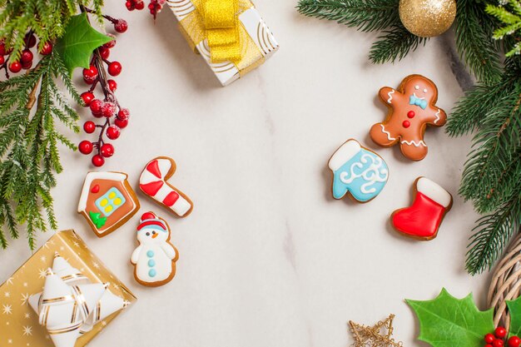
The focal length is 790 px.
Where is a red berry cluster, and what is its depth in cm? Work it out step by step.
Pixel: (103, 106)
Edges: (100, 166), (108, 19)
Span in the image = √((108 − 100)² + (166 − 19)²) = 147 px
Real span ≈ 13.0 cm
Distance from the camera = focal length × real span ÷ span in the image = 790 × 13.0 ÷ 147 = 69.9 cm
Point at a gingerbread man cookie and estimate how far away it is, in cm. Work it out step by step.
Pixel: (409, 116)
Edges: (400, 149), (423, 76)
Span in the image = √((423 − 400)² + (149 − 76)²) = 77 px
Real span ≈ 6.8 cm
Distance from the camera = focal length × real span ÷ span in the image = 790 × 6.8 ÷ 77 = 69.8 cm
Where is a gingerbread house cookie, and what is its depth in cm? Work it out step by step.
Pixel: (106, 201)
Edges: (102, 236), (110, 172)
Span in the image = √((110 − 102)² + (236 − 172)²) = 64 px
Real span ≈ 5.8 cm
Distance from the camera = focal length × real span ÷ span in the image = 790 × 5.8 ÷ 64 = 71.6 cm
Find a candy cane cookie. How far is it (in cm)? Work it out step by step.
Pixel: (163, 187)
Edges: (148, 163), (185, 216)
Span in the image = √((185 − 148)² + (216 − 163)²) = 65 px
Real span ≈ 5.8 cm
Distance from the camera = focal length × real span ÷ span in the image = 790 × 5.8 ÷ 65 = 70.5 cm
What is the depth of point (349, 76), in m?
0.729
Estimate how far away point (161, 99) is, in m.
0.726
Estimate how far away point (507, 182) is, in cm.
65.7
